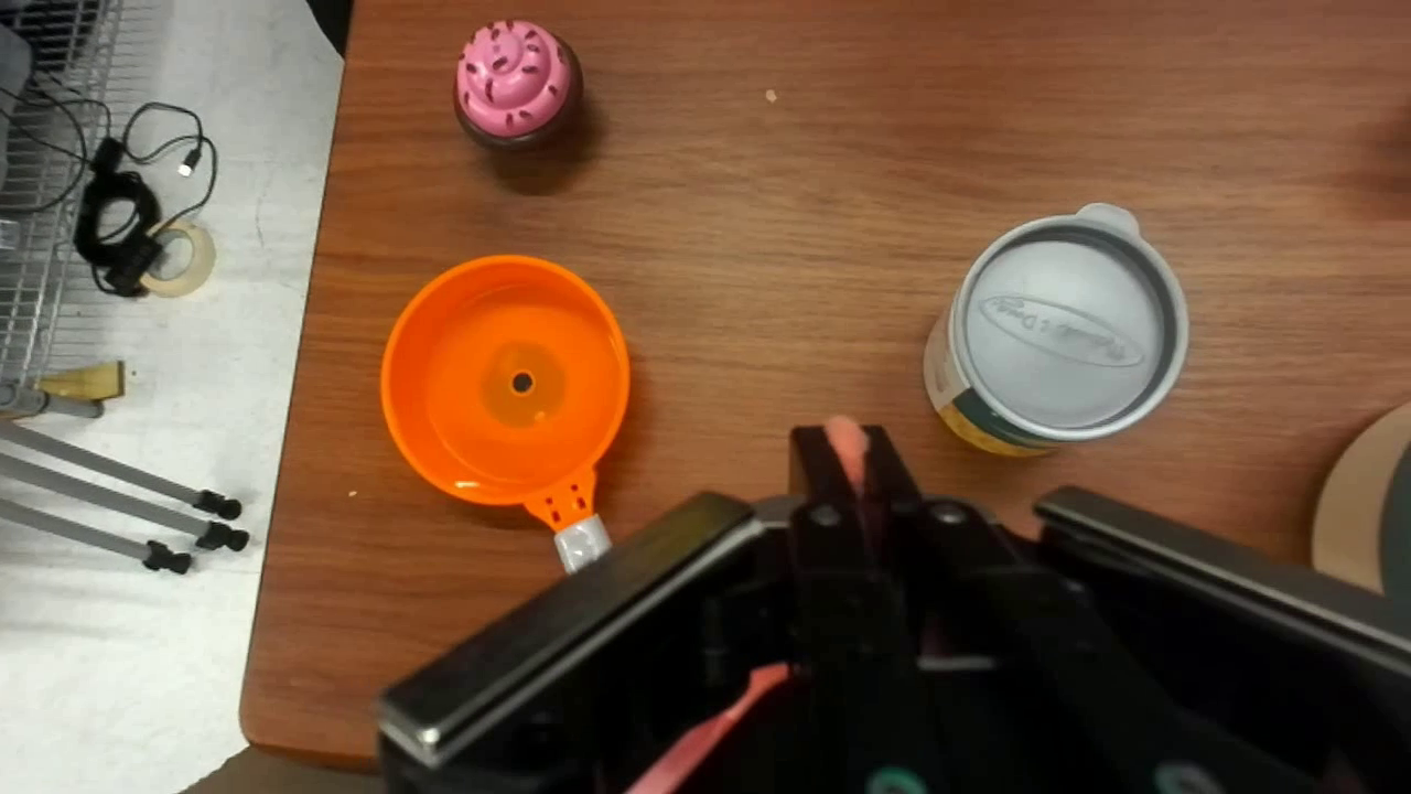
the grey lid @ 1064,332 broader than 9 cm
Yes or no?
Answer:
No.
How far from the camera would you say the grey lid @ 1064,332 is? No need to be exact.
Answer:
24 cm from the camera.
